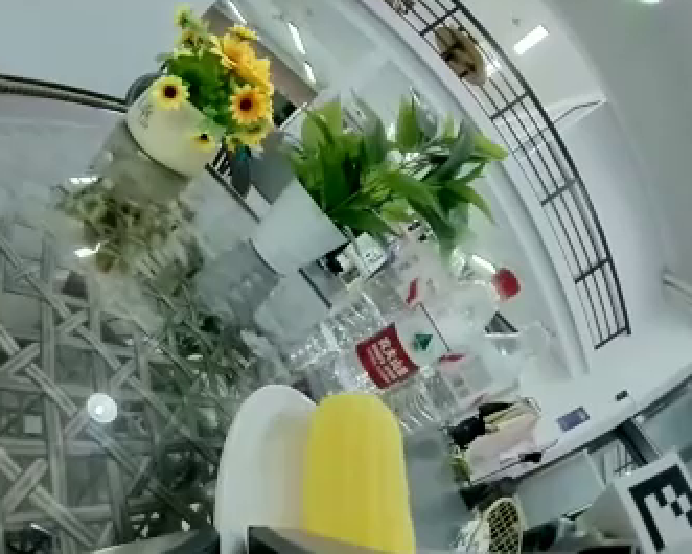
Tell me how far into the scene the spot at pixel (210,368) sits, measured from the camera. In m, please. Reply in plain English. The spot at pixel (210,368) lies at roughly 0.20 m from the camera.
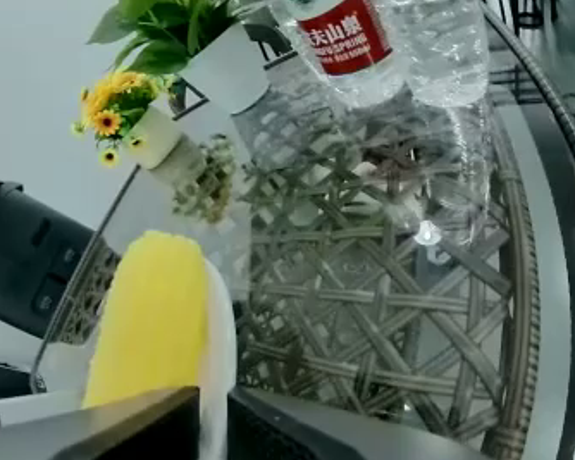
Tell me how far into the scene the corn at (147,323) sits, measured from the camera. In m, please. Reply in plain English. The corn at (147,323) lies at roughly 0.10 m from the camera.
